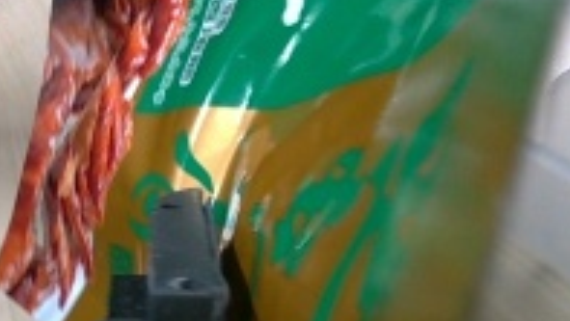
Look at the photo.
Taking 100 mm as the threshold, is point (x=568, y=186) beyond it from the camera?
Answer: Yes.
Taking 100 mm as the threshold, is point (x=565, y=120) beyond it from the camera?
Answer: Yes.
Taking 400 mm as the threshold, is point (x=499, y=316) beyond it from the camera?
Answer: No.
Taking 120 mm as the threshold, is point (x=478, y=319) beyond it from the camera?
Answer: Yes.
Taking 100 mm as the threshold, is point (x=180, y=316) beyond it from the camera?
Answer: No.
